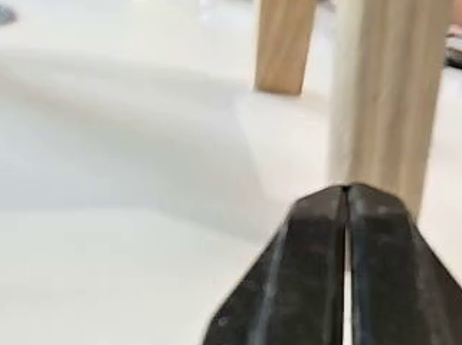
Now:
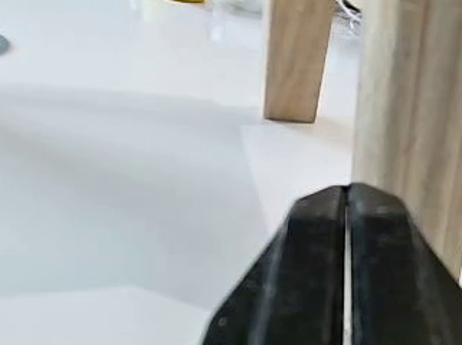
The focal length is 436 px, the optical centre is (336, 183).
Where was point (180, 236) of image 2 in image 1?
[182, 177]
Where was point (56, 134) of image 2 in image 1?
[67, 92]
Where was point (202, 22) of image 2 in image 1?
[192, 3]
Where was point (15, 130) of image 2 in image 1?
[30, 87]
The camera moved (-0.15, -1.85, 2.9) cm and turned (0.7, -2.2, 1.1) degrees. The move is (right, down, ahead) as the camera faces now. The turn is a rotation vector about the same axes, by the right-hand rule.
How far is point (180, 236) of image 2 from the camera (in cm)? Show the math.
Match in image 1: (182, 177)
Lens distortion: small
Without the rotation = (182, 177) rotated by (-0.7, 2.2, -1.1) degrees = (201, 185)
Parallax in y = 185 − 236 = -51 px
Pixels from centre = 185 − 183 = 2 px
Depth = (focal length × move down − pixels from centre × move ahead) / parallax = (436 × (-1.85) − 2 × 2.9) / (-51) = (-806.6 − 5.8) / (-51) = -812.4 / (-51) = 15.9 cm
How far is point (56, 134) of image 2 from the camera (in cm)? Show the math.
Match in image 1: (67, 92)
Lens distortion: small
Without the rotation = (67, 92) rotated by (-0.7, 2.2, -1.1) degrees = (89, 104)
Parallax in x = 89 − 56 = 33 px
Pixels from centre = 89 − 336 = -247 px
Depth = (focal length × move right − pixels from centre × move ahead) / parallax = (436 × (-0.15) − (-247) × 2.9) / 33 = (-65.4 − (-716.3)) / 33 = 650.9 / 33 = 19.7 cm
